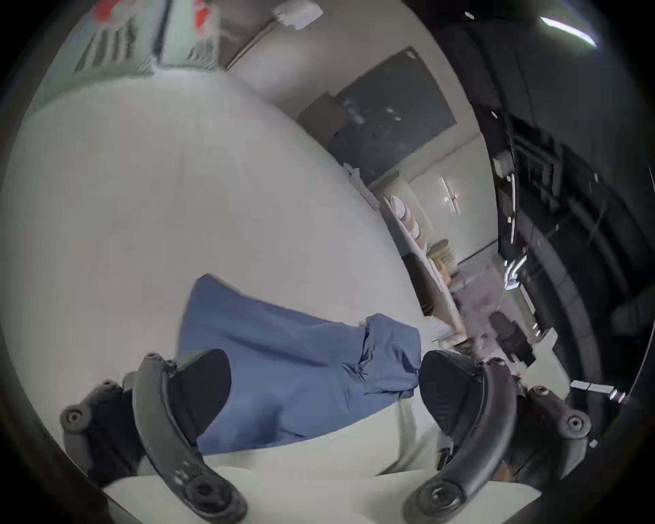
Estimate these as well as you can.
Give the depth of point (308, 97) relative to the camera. It's roughly 1.89 m from the lens.
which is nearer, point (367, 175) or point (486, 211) Should be point (367, 175).
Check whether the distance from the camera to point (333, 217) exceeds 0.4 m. yep
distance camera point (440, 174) The depth is 2.93 m.
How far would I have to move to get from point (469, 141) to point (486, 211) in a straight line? That's roughly 2.07 m.
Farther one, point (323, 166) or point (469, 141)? My answer is point (469, 141).
